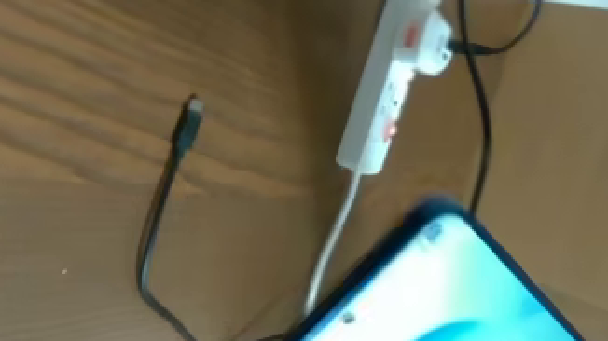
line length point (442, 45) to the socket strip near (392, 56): 45 millimeters
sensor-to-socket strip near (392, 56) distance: 538 millimeters
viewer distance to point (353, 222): 639 millimeters
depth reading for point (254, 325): 521 millimeters
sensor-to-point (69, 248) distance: 320 millimeters
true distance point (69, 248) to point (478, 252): 242 millimeters
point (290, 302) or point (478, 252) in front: Point (478, 252)
